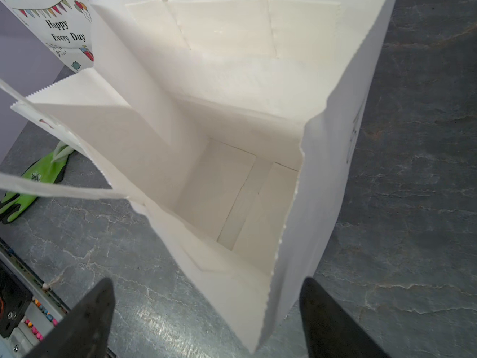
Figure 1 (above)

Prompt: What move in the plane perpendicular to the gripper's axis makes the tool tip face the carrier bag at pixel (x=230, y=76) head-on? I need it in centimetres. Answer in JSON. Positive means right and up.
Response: {"right_cm": 2, "up_cm": 5}

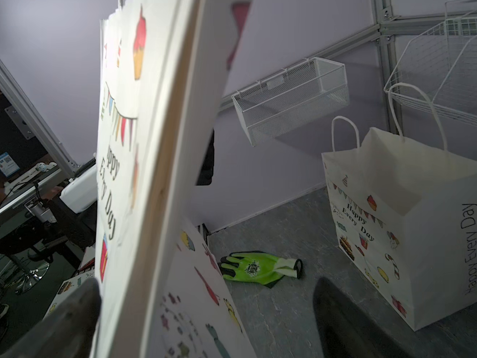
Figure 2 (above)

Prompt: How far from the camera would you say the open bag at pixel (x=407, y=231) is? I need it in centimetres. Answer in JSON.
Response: {"estimate_cm": 34}

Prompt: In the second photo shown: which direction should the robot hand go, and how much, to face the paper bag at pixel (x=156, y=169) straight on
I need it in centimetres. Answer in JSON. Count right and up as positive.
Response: {"right_cm": -1, "up_cm": 6}

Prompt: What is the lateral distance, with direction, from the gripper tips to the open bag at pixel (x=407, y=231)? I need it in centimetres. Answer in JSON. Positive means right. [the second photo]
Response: {"right_cm": 28}

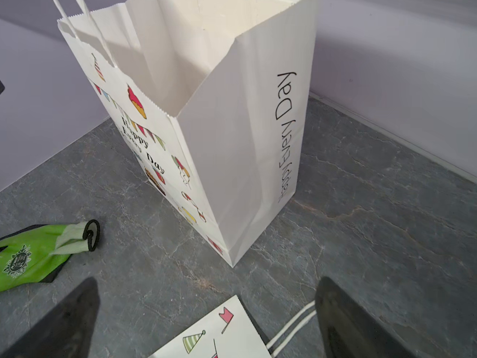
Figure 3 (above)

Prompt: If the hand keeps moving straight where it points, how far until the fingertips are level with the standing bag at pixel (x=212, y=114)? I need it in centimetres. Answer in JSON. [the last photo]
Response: {"estimate_cm": 9}

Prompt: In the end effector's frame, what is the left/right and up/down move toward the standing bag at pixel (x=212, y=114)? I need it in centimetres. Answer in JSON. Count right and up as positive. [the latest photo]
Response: {"right_cm": 0, "up_cm": 4}

